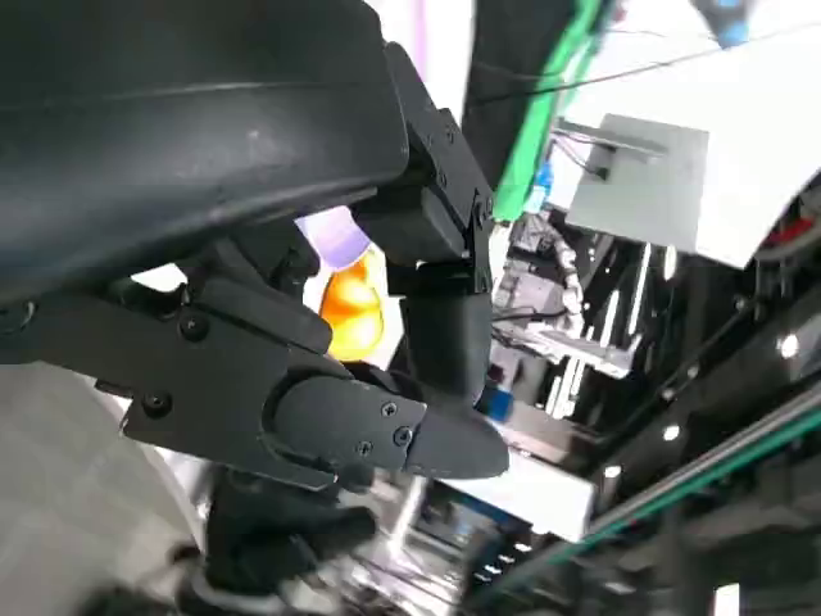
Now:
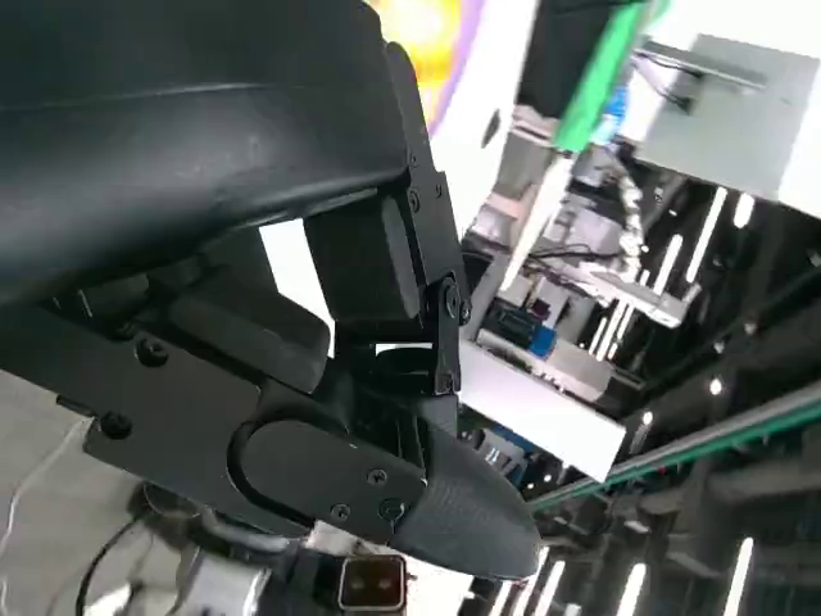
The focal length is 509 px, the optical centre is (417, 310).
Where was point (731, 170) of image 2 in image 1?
[652, 227]
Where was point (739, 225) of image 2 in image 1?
[667, 278]
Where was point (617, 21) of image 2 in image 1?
[534, 107]
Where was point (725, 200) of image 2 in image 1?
[651, 256]
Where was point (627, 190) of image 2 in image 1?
[563, 253]
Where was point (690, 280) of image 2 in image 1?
[632, 332]
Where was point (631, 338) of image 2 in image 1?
[586, 394]
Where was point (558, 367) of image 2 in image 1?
[519, 430]
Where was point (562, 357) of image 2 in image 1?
[521, 419]
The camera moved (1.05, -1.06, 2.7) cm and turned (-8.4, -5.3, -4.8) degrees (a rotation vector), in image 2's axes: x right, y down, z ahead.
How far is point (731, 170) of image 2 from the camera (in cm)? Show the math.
Same point in image 1: (652, 227)
Lens distortion: small
Corrected for the turn = (652, 227) rotated by (8.4, 5.3, 4.8) degrees = (731, 166)
Parallax in y = 166 - 170 = -4 px, too small to triangulate
Depth ≈ 126.3 cm
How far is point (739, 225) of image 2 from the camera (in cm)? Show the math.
Same point in image 1: (667, 278)
Lens distortion: small
Corrected for the turn = (667, 278) rotated by (8.4, 5.3, 4.8) degrees = (739, 223)
Parallax in y = 223 - 225 = -2 px, too small to triangulate
Depth ≈ 470.9 cm
